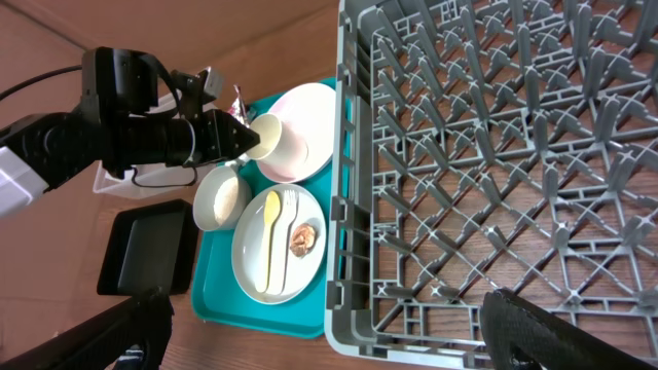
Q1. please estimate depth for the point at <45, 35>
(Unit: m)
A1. 0.874 m

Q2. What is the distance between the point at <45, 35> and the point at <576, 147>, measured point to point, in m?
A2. 1.189 m

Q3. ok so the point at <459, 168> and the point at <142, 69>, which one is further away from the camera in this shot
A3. the point at <459, 168>

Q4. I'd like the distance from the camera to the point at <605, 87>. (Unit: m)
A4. 0.352 m

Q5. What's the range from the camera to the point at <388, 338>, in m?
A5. 0.377 m

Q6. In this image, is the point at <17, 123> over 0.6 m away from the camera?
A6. no

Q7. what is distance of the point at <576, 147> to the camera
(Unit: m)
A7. 0.350 m

